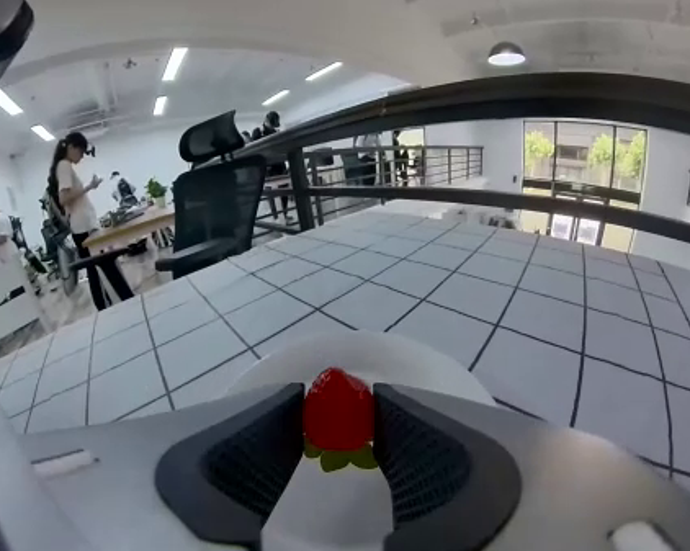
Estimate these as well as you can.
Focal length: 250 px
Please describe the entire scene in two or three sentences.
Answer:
A gripper with black fingers holds a red strawberry above a white plate on a white surface marked with a grid of dark lines. Beyond the surface are a black office chair, a dark railing, and several people in a bright indoor space. Large windows on the right show greenery outside.
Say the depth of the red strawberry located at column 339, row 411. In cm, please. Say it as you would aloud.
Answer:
nine centimetres
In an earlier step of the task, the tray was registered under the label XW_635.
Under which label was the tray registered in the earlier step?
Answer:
The tray was registered under the label XW_635.
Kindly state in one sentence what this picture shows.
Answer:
The picture shows a gripper holding a piece of red fruit over a white plate in a bright, open workspace.
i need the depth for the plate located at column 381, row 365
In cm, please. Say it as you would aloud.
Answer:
fifteen centimetres
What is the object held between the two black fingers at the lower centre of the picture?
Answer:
It is a red strawberry with green leaves.
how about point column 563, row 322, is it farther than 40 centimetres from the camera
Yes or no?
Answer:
no
